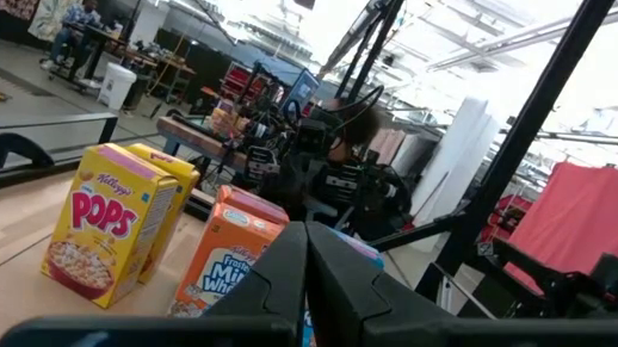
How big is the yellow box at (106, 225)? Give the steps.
Physical size ≈ 13.0 cm
Edge pixels: (77, 292), (137, 158)
Size in pixels = √((137 − 77)² + (292 − 158)²) = 147 px
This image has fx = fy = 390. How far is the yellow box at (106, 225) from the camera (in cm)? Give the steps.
Distance = focal length × physical size ÷ size in pixels = 390 × 13.0 ÷ 147 = 34.5 cm
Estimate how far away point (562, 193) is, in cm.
314.7
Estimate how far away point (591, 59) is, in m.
3.540
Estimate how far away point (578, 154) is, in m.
4.314
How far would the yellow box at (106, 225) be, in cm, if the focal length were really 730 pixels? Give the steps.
Distance = focal length × physical size ÷ size in pixels = 730 × 13.0 ÷ 147 = 64.6 cm
